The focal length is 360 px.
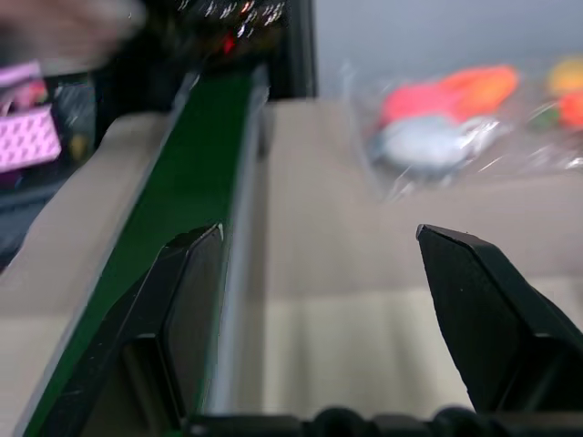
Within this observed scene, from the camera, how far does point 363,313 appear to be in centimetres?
25.7

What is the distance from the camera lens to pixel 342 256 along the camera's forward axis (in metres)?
0.303

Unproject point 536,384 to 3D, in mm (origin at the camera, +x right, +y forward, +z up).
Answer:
(43, 62, -29)

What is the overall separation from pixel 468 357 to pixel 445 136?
1.034ft

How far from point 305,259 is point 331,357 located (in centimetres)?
9.1

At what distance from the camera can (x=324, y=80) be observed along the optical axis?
2.439ft

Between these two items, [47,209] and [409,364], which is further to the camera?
[47,209]

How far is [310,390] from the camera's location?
0.219 meters

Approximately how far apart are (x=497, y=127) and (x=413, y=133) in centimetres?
8.2

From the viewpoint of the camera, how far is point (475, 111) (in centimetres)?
41.5

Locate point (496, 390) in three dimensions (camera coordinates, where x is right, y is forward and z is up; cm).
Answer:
(3.9, 6.7, -3.2)

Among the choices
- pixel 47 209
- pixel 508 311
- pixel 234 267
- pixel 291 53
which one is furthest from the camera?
pixel 291 53

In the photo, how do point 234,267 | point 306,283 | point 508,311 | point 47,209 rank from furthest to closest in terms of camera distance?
point 47,209 → point 306,283 → point 234,267 → point 508,311

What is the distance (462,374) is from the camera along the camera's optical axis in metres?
0.078

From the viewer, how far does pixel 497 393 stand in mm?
67

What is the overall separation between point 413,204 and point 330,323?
0.508 ft

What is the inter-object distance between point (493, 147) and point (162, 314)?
38.4 cm

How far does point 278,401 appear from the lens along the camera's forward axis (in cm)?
21.5

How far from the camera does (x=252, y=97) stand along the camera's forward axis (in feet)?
1.350

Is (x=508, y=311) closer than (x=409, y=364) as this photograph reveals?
Yes

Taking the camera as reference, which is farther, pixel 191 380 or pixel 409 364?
pixel 409 364

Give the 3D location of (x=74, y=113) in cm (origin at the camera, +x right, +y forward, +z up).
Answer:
(-50.2, 82.6, 24.8)

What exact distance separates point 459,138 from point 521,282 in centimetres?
31.8
